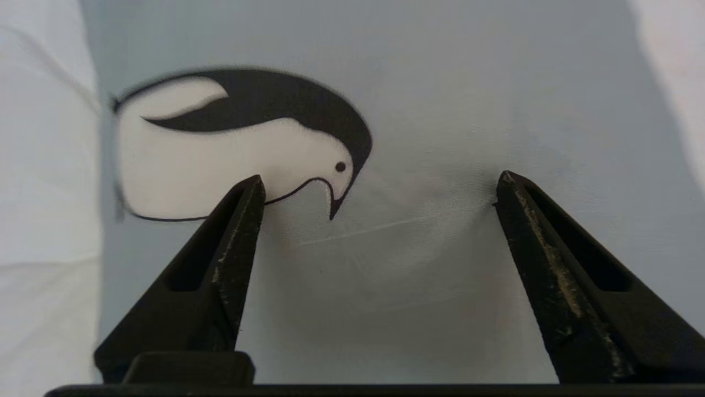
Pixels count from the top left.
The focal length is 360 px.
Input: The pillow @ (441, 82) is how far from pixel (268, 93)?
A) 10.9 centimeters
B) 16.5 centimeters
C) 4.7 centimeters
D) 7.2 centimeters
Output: D
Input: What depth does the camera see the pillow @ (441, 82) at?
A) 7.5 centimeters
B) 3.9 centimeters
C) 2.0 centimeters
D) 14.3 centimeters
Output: D
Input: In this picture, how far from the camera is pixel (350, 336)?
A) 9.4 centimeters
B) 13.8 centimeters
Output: B
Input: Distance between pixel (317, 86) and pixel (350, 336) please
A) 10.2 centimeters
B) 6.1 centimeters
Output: A
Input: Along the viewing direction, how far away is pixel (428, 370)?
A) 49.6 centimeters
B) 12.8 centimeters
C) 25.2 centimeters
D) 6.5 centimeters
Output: B
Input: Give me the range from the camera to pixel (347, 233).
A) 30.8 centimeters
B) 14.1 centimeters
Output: B
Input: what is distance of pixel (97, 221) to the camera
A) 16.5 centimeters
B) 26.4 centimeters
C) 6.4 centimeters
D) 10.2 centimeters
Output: A
